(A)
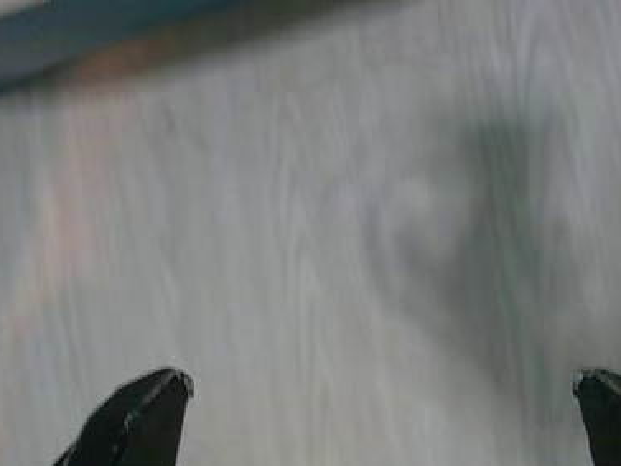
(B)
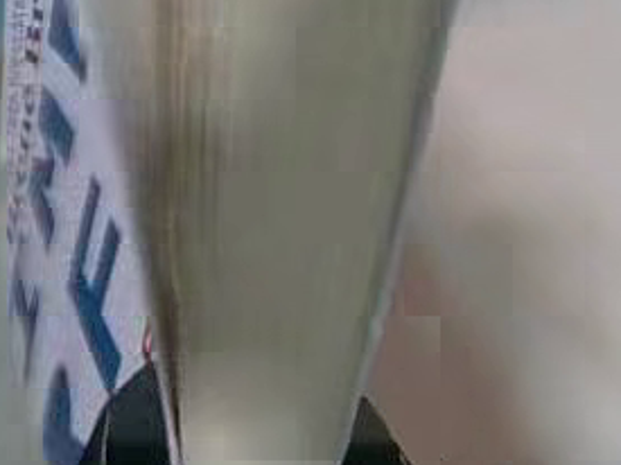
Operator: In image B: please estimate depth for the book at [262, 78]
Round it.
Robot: 6 cm
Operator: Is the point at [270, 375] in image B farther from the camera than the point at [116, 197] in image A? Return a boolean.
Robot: false
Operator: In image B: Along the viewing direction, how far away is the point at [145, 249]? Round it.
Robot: 6 cm
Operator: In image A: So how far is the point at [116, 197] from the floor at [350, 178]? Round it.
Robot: 28 cm
